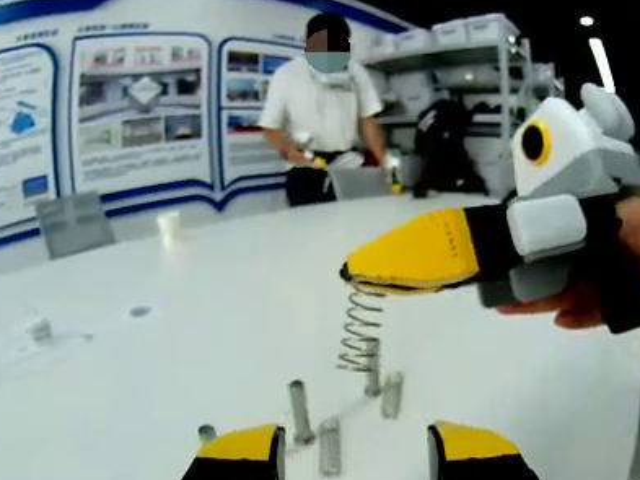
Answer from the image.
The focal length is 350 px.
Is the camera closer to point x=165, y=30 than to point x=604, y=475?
no

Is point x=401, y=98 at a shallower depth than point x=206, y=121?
no

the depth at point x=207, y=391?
1.0ft

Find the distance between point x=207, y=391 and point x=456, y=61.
9.4ft

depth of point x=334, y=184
5.2ft

